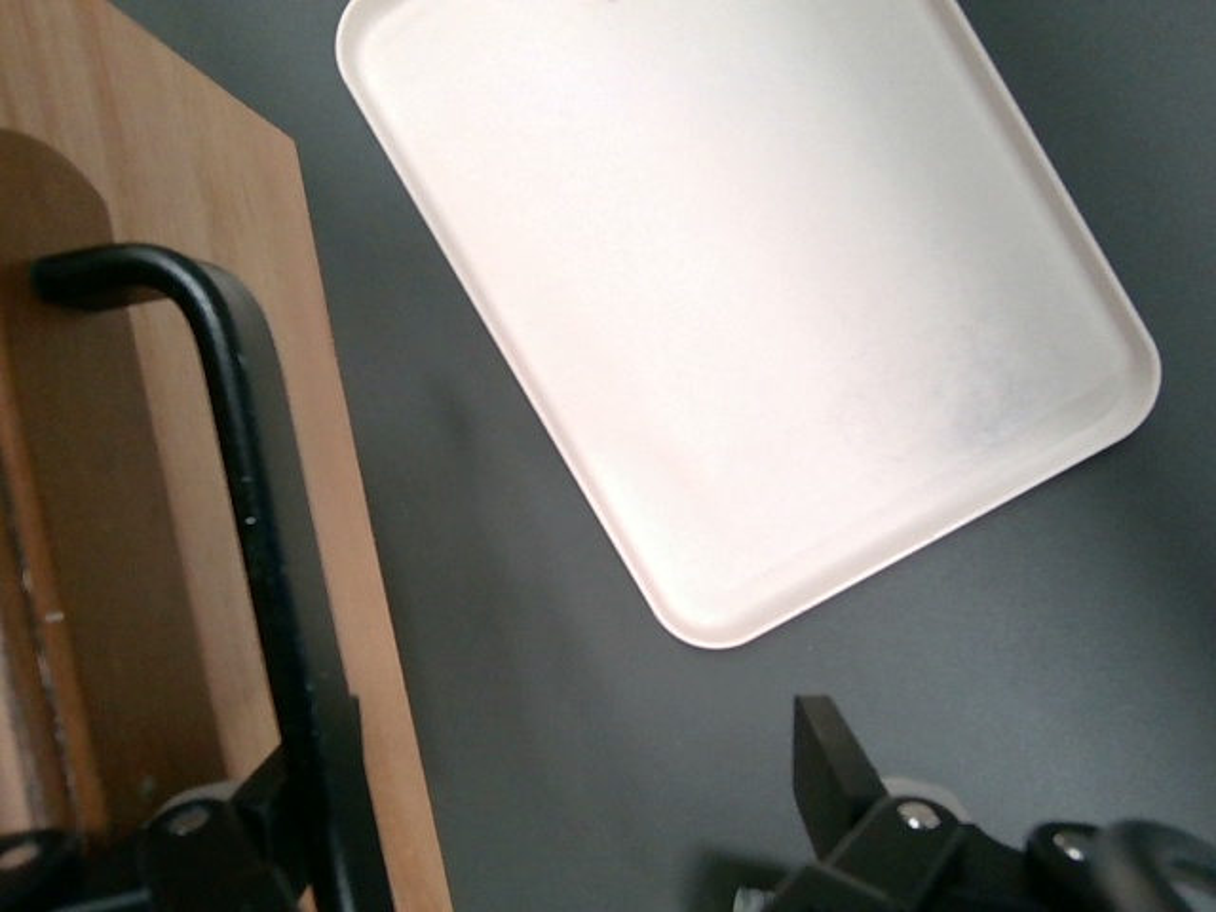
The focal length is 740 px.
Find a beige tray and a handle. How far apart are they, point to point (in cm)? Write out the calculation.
Beige tray: at (741, 284), depth ≈ 36.2 cm
Handle: at (257, 494), depth ≈ 11.3 cm
Offset in the image plane ≈ 14.9 cm
Depth offset = 36.2 - 11.3 = 24.9 cm
Distance = sqrt(offset in the image plane^2 + depth offset^2) = sqrt(14.9^2 + 24.9^2) = 29.0 cm
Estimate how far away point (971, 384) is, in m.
0.355
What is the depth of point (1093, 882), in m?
0.082
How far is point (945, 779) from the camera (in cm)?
37.0
